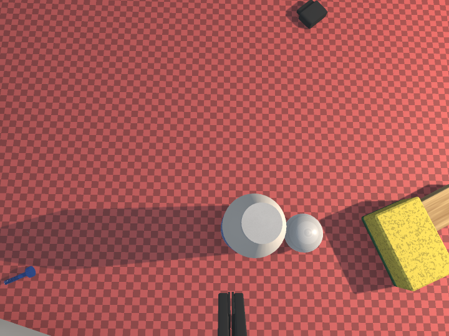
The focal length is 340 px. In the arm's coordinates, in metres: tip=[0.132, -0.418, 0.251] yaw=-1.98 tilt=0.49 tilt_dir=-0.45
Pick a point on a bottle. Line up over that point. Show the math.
Bottle: pixel (254, 226)
Going straight down, the gripper lands at: (221, 268)
Gap right in the image: about 0.020 m
Gap up in the image: about 0.044 m
Image right, in the arm's axes = (cos(yaw), sin(yaw)) = (cos(-1.98), sin(-1.98)) = (-0.398, -0.917)
Image up, in the arm's axes = (-sin(yaw), cos(yaw)) = (0.917, -0.398)
Move = gap right * image right + gap up * image up = 0.020 * (-0.398, -0.917) + 0.044 * (0.917, -0.398) = (0.032, -0.036) m
Target = tip + move = (0.132, -0.418) + (0.032, -0.036) = (0.164, -0.454) m
Length of the move = sqrt(0.032^2 + (-0.036)^2) = 0.048 m
Lined up to begin with (within 0.02 m)? 0.048 >= 0.02, so no
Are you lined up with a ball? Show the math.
Ball: pixel (304, 233)
Going straight down, the gripper lands at: (221, 268)
Gap right in the image: about 0.086 m
Gap up in the image: about 0.041 m
Image right, in the arm's axes = (cos(yaw), sin(yaw)) = (cos(-1.98), sin(-1.98)) = (-0.398, -0.917)
Image up, in the arm's axes = (-sin(yaw), cos(yaw)) = (0.917, -0.398)
Move = gap right * image right + gap up * image up = 0.086 * (-0.398, -0.917) + 0.041 * (0.917, -0.398) = (0.003, -0.095) m
Target = tip + move = (0.132, -0.418) + (0.003, -0.095) = (0.135, -0.513) m
Length of the move = sqrt(0.003^2 + (-0.095)^2) = 0.095 m
Lined up (within 0.02 m)? 0.095 >= 0.02, so no
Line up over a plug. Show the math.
Plug: pixel (311, 13)
Going straight down, the gripper lands at: (221, 268)
Gap right in the image: about 0.117 m
Gap up in the image: about 0.324 m
Image right, in the arm's axes = (cos(yaw), sin(yaw)) = (cos(-1.98), sin(-1.98)) = (-0.398, -0.917)
Image up, in the arm's axes = (-sin(yaw), cos(yaw)) = (0.917, -0.398)
Move = gap right * image right + gap up * image up = 0.117 * (-0.398, -0.917) + 0.324 * (0.917, -0.398) = (0.251, -0.236) m
Target = tip + move = (0.132, -0.418) + (0.251, -0.236) = (0.383, -0.654) m
Length of the move = sqrt(0.251^2 + (-0.236)^2) = 0.345 m
Lined up to begin with (within 0.02 m)? 0.345 >= 0.02, so no
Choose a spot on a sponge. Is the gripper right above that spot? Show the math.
Sponge: pixel (408, 244)
Going straight down, the gripper lands at: (221, 268)
Gap right in the image: about 0.199 m
Gap up in the image: about 0.029 m
Image right, in the arm's axes = (cos(yaw), sin(yaw)) = (cos(-1.98), sin(-1.98)) = (-0.398, -0.917)
Image up, in the arm's axes = (-sin(yaw), cos(yaw)) = (0.917, -0.398)
Move = gap right * image right + gap up * image up = 0.199 * (-0.398, -0.917) + 0.029 * (0.917, -0.398) = (-0.053, -0.194) m
Target = tip + move = (0.132, -0.418) + (-0.053, -0.194) = (0.079, -0.612) m
Length of the move = sqrt((-0.053)^2 + (-0.194)^2) = 0.201 m
Lined up (within 0.02 m)? 0.201 >= 0.02, so no
